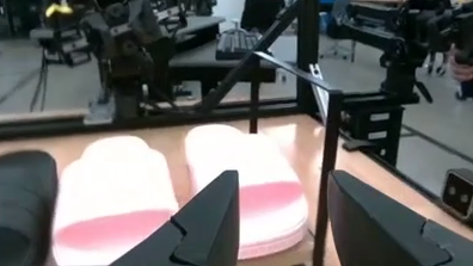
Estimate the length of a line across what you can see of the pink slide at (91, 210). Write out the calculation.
Real size ~ 12.6 cm
Edges: (52, 241), (163, 156)
Size in pixels = sqrt((163 - 52)**2 + (241 - 156)**2) = 140 px
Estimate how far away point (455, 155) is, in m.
2.482
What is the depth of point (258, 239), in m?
0.309
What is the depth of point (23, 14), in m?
4.620
